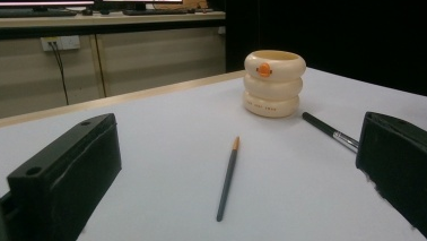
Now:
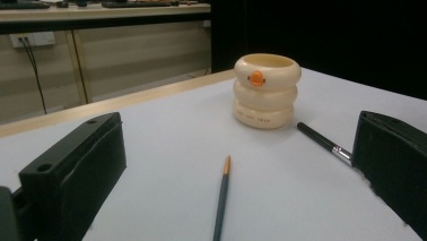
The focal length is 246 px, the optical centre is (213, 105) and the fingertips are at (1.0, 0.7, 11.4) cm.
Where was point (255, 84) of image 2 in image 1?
[263, 75]
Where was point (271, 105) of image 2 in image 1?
[278, 95]
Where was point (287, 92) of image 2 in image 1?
[292, 83]
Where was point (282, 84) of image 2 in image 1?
[288, 75]
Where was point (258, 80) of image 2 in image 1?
[265, 71]
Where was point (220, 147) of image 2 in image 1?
[229, 134]
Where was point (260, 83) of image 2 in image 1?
[267, 74]
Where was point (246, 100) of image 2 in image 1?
[255, 90]
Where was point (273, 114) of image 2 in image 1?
[280, 104]
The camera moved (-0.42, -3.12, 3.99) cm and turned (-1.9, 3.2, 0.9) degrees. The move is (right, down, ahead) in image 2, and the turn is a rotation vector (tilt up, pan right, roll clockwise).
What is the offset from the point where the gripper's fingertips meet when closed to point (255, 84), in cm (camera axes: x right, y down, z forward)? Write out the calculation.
Same point in image 1: (263, 75)
Lens distortion: small
With the camera's turn undone = (263, 75) rotated by (1.9, -3.2, -0.9) degrees = (248, 66)
Disparity in y = 66 - 84 = -18 px
Pixels from centre = 66 - 105 = -39 px
Depth = (focal length * move down - pixels from centre * move ahead) / disparity = (246 * (-3.12) - (-39) * 3.99) / (-18) = (-767.52 - (-155.61)) / (-18) = -611.91 / (-18) = 34.0 cm
Right of the camera = (x - centre x) * depth / focal length = (255 - 213) * 34.0 / 246 = 5.8 cm
Down from the camera = (y - centre y) * depth / focal length = (84 - 105) * 34.0 / 246 = -2.9 cm
Offset = (right, down, depth) - fingertips = (5.8, -2.9, 34.0) - (1.0, 0.7, 11.4) = (4.8, -3.6, 22.6) cm
Between the fingers? no
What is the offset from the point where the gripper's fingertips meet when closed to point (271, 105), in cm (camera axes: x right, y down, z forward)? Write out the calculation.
Same point in image 1: (278, 95)
Lens distortion: small
With the camera's turn undone = (278, 95) rotated by (1.9, -3.2, -0.9) degrees = (263, 86)
Disparity in y = 86 - 105 = -19 px
Pixels from centre = 86 - 105 = -19 px
Depth = (focal length * move down - pixels from centre * move ahead) / disparity = (246 * (-3.12) - (-19) * 3.99) / (-19) = (-767.52 - (-75.81)) / (-19) = -691.71 / (-19) = 36.4 cm
Right of the camera = (x - centre x) * depth / focal length = (271 - 213) * 36.4 / 246 = 8.6 cm
Down from the camera = (y - centre y) * depth / focal length = (105 - 105) * 36.4 / 246 = 0.0 cm
Offset = (right, down, depth) - fingertips = (8.6, 0.0, 36.4) - (1.0, 0.7, 11.4) = (7.6, -0.7, 25.0) cm
Between the fingers? no
